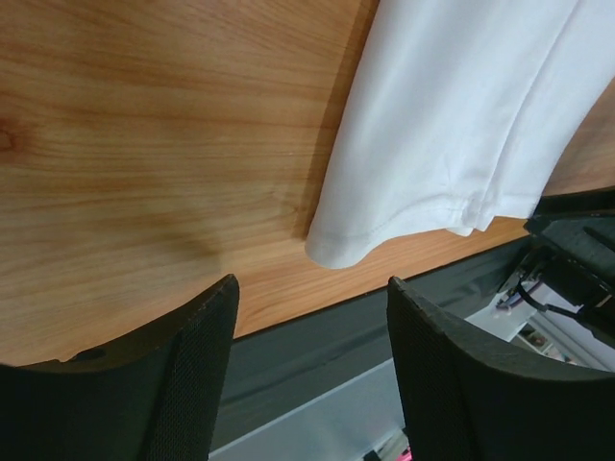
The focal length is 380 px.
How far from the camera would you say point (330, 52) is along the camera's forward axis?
0.392ft

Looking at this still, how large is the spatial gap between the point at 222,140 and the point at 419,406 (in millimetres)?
96

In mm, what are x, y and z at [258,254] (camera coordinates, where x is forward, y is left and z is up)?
(163, 24, -9)

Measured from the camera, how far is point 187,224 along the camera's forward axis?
131 millimetres

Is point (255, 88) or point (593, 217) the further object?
point (593, 217)

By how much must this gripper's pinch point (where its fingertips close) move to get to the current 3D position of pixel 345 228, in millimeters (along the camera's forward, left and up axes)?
(7, -14, 23)

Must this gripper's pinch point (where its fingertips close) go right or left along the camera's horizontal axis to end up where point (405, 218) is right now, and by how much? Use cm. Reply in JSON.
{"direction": "right", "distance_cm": 4.7}

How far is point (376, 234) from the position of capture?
0.171 m

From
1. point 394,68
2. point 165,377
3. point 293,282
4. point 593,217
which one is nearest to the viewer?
point 165,377

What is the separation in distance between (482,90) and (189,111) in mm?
129

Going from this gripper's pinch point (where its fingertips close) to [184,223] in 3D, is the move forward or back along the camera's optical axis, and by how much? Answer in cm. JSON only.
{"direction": "back", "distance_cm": 2.0}

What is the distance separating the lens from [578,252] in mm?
271

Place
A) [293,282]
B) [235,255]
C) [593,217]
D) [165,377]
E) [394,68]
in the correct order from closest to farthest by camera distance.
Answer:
[165,377] → [394,68] → [235,255] → [293,282] → [593,217]

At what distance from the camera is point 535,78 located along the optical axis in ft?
0.610

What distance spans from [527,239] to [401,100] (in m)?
0.318

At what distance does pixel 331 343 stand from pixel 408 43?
0.648ft

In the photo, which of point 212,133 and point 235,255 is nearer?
point 212,133

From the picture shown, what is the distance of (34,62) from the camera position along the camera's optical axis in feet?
0.261

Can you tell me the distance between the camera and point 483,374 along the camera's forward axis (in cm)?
6.2

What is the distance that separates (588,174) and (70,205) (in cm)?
45.1

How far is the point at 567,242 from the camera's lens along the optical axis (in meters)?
0.271

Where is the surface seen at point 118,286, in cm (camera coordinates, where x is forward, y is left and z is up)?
(13.0, 6.8, -1.9)

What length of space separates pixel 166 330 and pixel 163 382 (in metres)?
0.017

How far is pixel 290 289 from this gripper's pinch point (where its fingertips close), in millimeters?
49

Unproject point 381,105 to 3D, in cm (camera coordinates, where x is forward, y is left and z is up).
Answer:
(13.8, -2.5, 4.7)

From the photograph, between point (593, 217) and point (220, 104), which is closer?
point (220, 104)

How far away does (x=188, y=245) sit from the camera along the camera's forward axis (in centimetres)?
13.7
